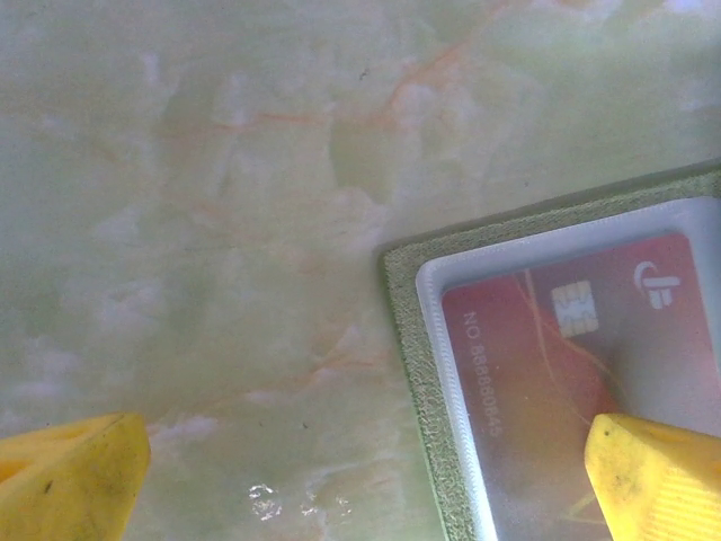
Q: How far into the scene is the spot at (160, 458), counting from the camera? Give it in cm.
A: 10.1 centimeters
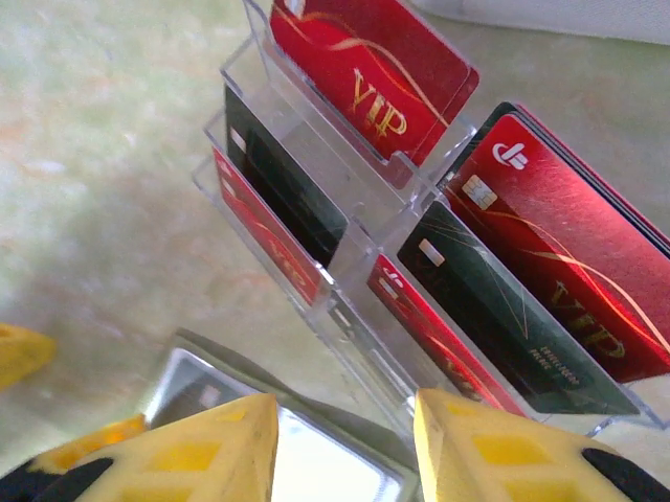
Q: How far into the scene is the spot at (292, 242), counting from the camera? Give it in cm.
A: 18.6 centimeters
